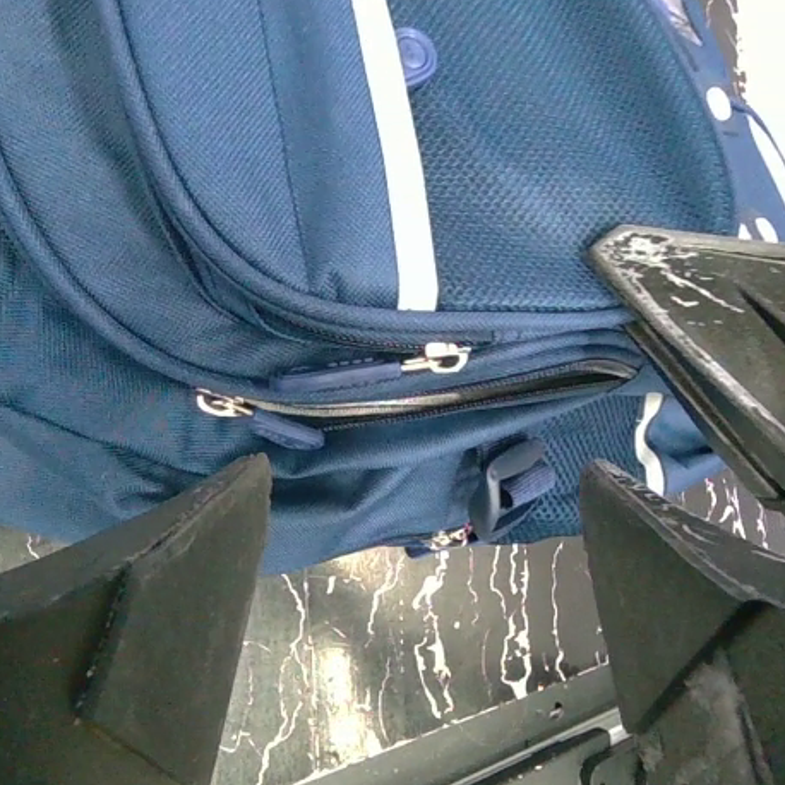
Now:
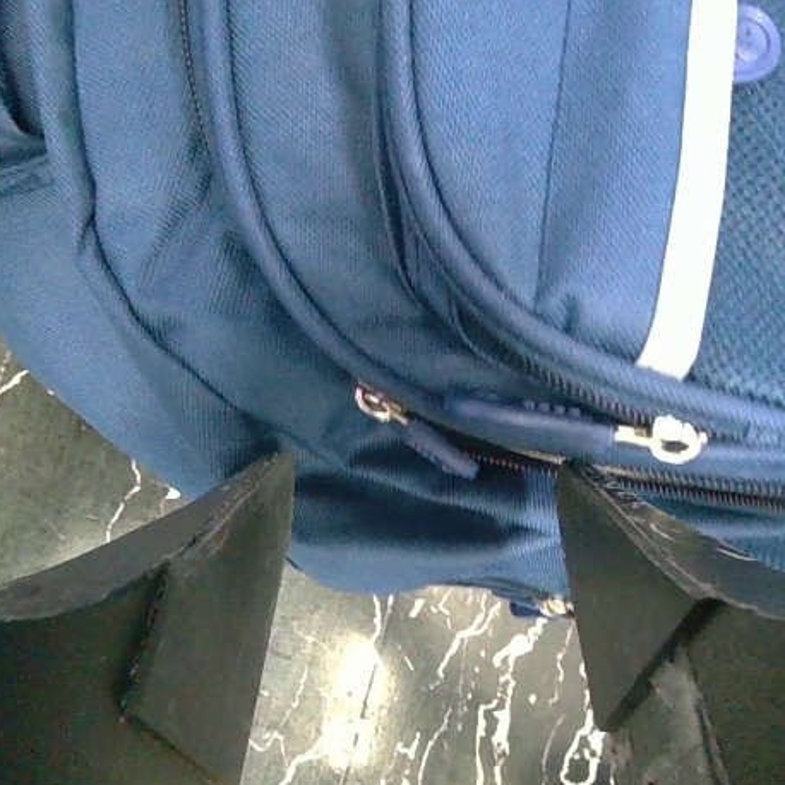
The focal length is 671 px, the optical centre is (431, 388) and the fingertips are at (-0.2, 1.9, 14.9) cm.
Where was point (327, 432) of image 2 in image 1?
[187, 443]
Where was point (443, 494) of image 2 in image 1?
[302, 470]
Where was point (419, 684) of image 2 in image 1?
[355, 647]
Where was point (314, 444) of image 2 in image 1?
[177, 460]
